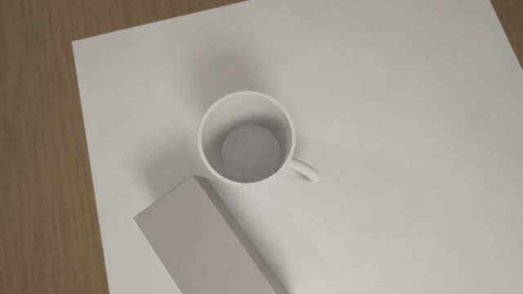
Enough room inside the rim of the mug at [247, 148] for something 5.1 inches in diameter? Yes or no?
no
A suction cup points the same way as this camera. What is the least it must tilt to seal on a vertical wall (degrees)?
80°
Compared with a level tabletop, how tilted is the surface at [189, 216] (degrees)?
0°
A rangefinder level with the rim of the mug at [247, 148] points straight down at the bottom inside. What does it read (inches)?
3.5 inches
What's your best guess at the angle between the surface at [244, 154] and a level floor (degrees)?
0°
